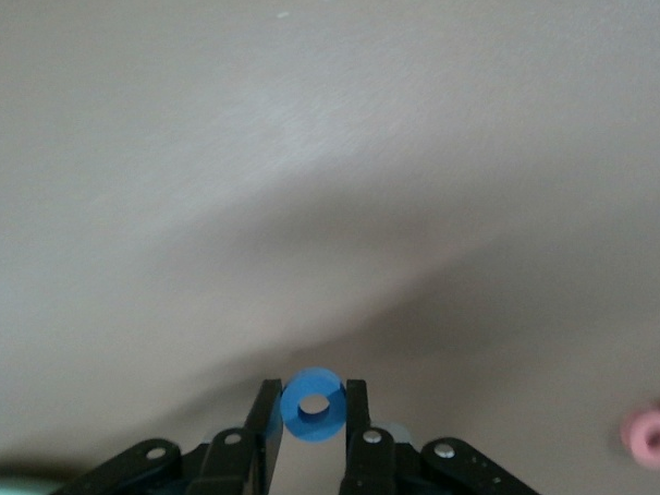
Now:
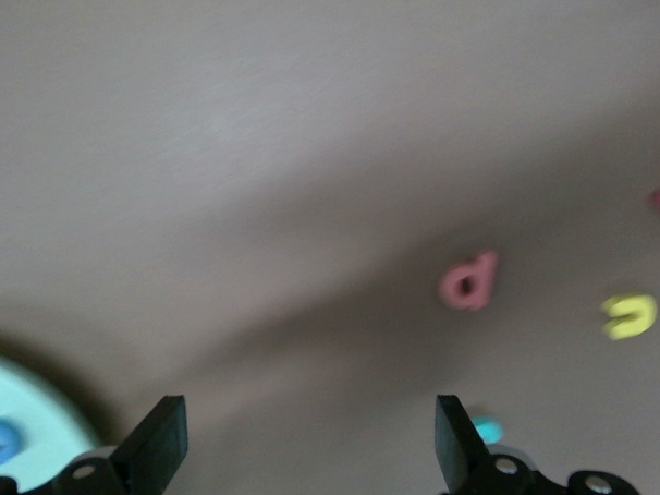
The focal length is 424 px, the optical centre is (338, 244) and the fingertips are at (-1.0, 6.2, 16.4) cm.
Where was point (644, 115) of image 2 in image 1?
out of view
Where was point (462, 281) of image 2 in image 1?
[653, 431]
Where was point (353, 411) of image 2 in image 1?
out of view
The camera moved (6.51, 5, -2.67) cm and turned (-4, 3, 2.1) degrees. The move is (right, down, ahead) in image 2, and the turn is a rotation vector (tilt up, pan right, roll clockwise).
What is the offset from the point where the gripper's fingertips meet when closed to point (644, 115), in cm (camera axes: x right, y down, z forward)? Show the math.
Match in image 1: out of view, so can't triangulate
Depth by eye ≈ 23.0 cm
Right of the camera ≈ 16.8 cm
Down from the camera ≈ -7.1 cm
From the fingertips = (right, down, depth) - fingertips = (16.8, -7.1, 23.0) - (-1.0, 6.2, 16.4) = (17.8, -13.3, 6.6) cm
If I closed now, would that point be between the fingertips? no
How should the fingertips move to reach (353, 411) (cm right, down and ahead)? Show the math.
Match in image 1: out of view, so can't triangulate
Depth by eye ≈ 25.5 cm
Right of the camera = (x - centre x) · depth / focal length = (353 - 338) · 25.5 / 424 = 0.9 cm
Down from the camera = (y - centre y) · depth / focal length = (411 - 244) · 25.5 / 424 = 10.0 cm
From the fingertips = (right, down, depth) - fingertips = (0.9, 10.0, 25.5) - (-1.0, 6.2, 16.4) = (1.9, 3.8, 9.1) cm
If I closed now, would that point be between the fingertips? no
